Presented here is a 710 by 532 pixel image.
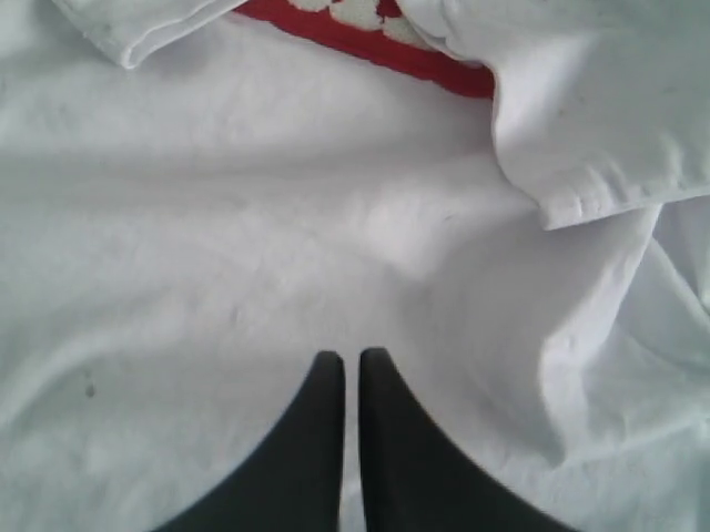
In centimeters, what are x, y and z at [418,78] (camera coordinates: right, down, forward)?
(2.8, -7.1, 23.6)

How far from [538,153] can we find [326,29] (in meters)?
0.10

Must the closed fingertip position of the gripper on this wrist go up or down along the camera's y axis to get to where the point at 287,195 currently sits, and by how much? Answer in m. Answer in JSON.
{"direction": "up", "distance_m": 0.051}

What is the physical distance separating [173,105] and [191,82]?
13 millimetres

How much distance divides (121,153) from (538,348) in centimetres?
18.1

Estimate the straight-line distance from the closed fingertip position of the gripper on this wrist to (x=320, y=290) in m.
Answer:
0.10

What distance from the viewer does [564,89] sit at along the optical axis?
235mm

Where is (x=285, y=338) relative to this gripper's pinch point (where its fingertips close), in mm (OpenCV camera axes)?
(-26, 6, 95)

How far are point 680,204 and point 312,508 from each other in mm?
220

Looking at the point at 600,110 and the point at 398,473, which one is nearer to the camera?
the point at 398,473

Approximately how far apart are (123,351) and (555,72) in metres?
0.21

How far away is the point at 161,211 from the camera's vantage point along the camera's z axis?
8.64 inches

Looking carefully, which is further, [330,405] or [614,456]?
[614,456]

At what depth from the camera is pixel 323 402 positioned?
0.09 metres

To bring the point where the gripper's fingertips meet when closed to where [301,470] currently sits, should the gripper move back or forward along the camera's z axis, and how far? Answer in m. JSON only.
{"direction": "back", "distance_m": 0.047}

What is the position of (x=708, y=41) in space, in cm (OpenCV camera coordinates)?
(15.3, -8.7, 23.8)

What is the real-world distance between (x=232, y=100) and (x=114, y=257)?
80mm

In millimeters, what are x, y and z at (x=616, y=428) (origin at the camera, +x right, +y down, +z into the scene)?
(101, 72, 212)

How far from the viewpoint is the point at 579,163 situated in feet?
0.73

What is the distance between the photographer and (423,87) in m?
0.23

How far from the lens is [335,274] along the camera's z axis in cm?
21.8

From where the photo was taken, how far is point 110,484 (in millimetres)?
205

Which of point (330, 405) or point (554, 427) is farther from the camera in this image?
point (554, 427)

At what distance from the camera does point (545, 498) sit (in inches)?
8.20

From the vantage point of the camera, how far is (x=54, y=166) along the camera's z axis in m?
0.22
